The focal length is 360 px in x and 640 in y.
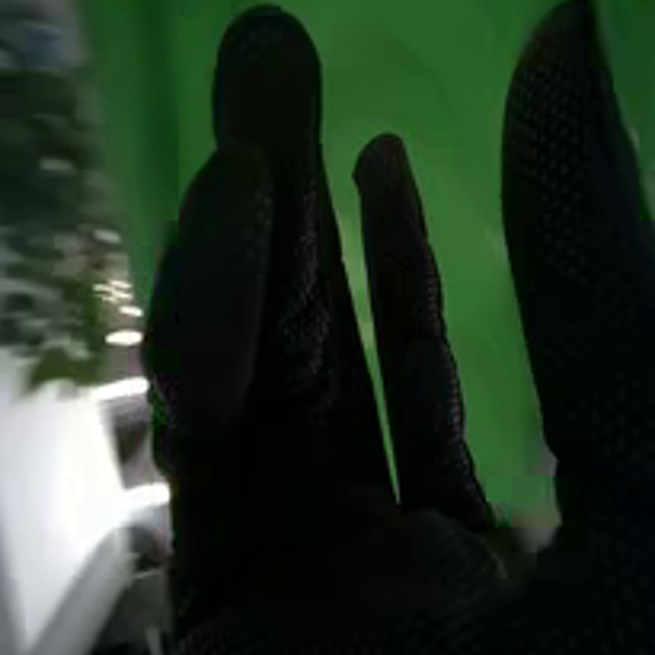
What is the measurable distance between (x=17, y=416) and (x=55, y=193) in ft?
2.985

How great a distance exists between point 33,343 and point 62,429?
0.516 meters

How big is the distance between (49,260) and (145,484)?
4.871ft

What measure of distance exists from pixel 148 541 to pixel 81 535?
62.8 cm

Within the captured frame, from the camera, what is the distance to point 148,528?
3.417 metres

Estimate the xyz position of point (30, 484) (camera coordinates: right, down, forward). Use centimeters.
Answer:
(-204.8, 60.7, 252.4)

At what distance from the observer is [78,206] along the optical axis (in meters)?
2.378

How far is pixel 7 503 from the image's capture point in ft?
7.793

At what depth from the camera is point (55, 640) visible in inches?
99.88

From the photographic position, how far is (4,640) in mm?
2331

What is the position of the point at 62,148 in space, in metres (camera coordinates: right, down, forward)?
(-1.708, -0.650, 2.339)

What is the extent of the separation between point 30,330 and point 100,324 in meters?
0.444

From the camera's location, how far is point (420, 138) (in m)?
1.196

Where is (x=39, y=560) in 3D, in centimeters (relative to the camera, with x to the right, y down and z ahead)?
(-198.5, 90.6, 253.0)

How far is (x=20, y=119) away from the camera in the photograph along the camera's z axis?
2318 millimetres

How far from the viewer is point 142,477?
3414 mm

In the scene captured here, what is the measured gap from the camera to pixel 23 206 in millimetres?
2360

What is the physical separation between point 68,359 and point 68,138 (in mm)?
832
